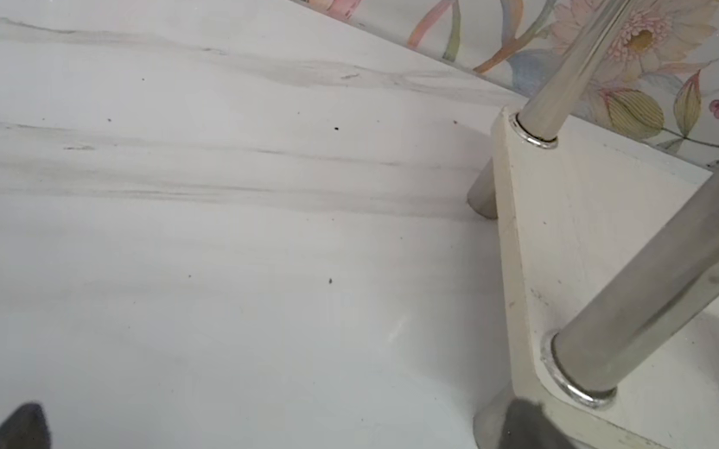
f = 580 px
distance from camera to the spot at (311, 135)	40 centimetres
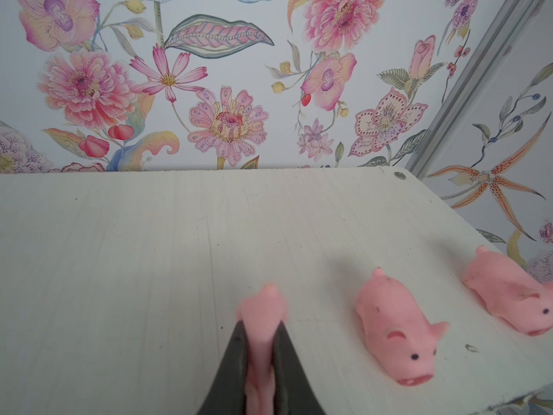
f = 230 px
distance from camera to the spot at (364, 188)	24 centimetres
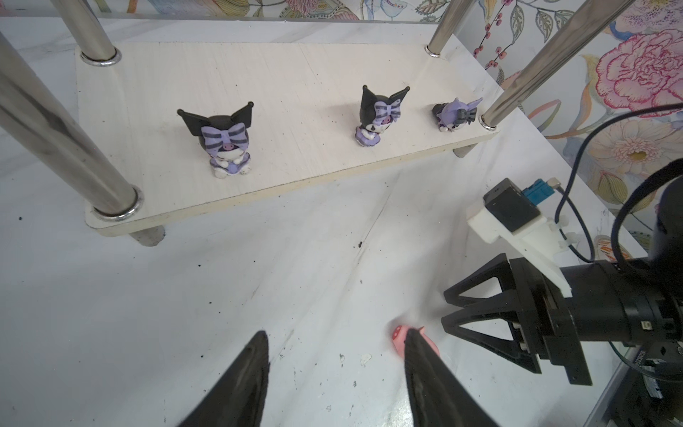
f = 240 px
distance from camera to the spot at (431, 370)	7 centimetres
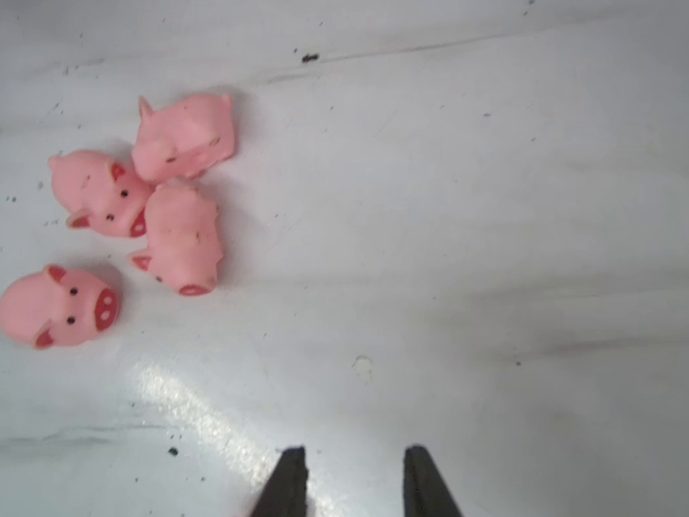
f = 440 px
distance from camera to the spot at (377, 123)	19 centimetres
